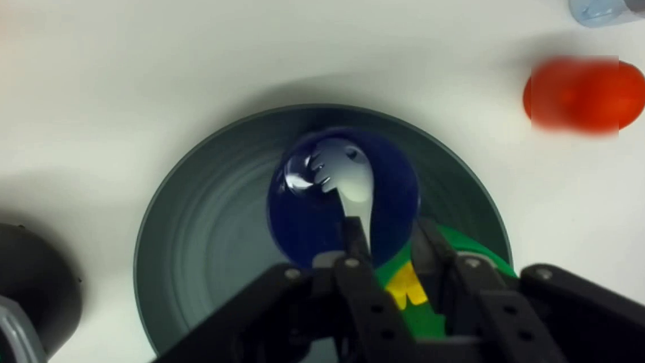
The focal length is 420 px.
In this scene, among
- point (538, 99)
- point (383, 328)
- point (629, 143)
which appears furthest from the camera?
point (629, 143)

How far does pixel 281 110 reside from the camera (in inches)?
9.80

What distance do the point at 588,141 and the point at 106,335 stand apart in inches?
15.22

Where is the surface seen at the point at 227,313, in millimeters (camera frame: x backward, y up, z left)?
(-101, -33, 23)

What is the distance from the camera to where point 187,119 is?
28.6 centimetres

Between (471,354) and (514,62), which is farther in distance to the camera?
(514,62)

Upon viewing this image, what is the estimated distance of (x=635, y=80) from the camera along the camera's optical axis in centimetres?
22.3

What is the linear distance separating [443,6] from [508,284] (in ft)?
0.65

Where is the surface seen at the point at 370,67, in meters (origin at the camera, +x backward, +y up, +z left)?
(-0.276, 0.074, -0.031)

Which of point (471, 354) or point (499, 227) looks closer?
point (471, 354)

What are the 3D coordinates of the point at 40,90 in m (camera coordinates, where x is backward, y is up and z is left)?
(-0.282, 0.063, 0.193)

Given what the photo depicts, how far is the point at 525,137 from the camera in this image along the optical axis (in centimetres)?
28.6

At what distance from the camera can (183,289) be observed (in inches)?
11.80

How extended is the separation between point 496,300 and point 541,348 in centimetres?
1.8

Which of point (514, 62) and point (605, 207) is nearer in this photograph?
point (514, 62)

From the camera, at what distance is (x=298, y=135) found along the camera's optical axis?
0.885ft

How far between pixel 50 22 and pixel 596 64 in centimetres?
33.2

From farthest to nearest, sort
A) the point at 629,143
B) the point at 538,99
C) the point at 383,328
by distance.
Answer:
the point at 629,143
the point at 538,99
the point at 383,328

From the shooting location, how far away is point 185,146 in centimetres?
29.1

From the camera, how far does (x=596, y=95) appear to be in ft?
0.73

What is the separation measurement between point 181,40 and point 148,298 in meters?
0.18

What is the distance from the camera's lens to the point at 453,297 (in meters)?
0.12

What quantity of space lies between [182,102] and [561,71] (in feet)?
0.78
